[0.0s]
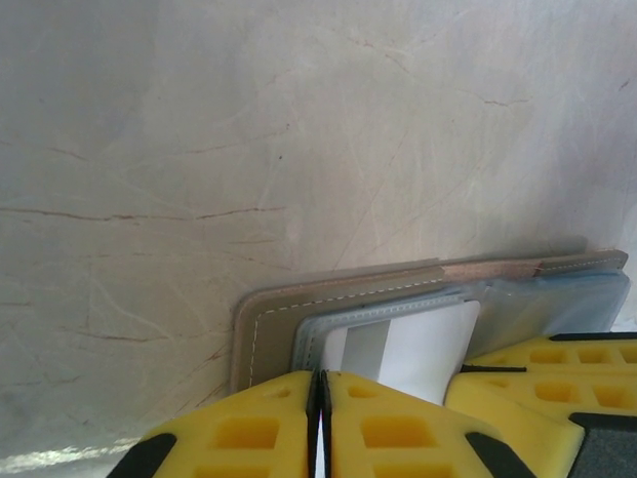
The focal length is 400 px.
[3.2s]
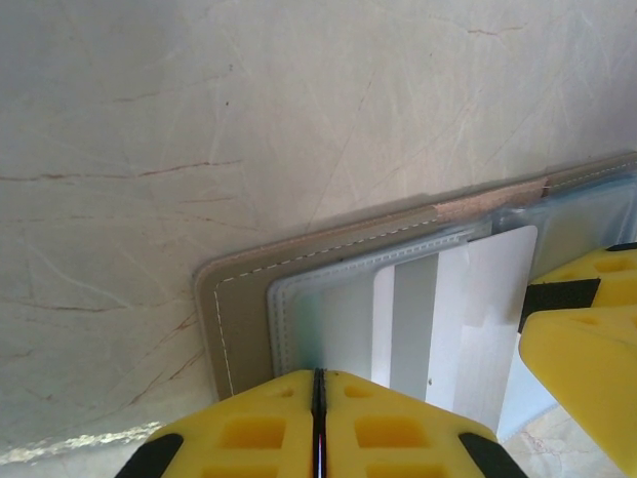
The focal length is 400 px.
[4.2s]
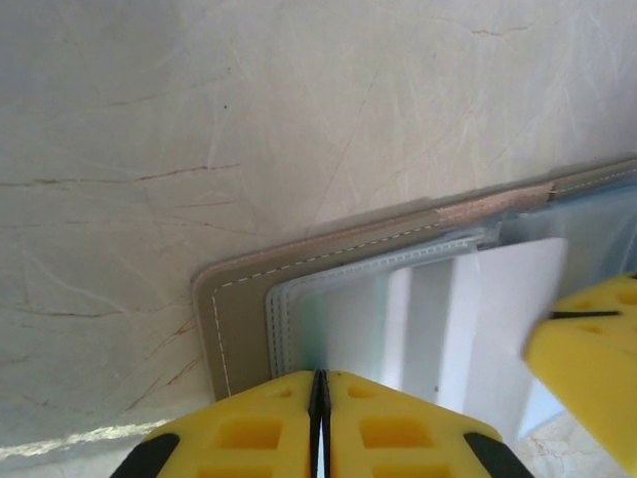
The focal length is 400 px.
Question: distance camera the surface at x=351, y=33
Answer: About 7.1 cm.

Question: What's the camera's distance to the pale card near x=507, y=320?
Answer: About 11.9 cm.

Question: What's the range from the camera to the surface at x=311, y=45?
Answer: About 6.8 cm.

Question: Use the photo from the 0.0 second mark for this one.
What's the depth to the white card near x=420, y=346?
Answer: About 11.0 cm.

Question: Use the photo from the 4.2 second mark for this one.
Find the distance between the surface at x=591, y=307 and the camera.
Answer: About 11.6 cm.

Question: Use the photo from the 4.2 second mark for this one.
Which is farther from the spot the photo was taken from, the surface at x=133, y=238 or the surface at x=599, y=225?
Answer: The surface at x=599, y=225.

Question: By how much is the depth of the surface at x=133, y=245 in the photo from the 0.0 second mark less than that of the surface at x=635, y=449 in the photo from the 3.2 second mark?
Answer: 2.2 cm.

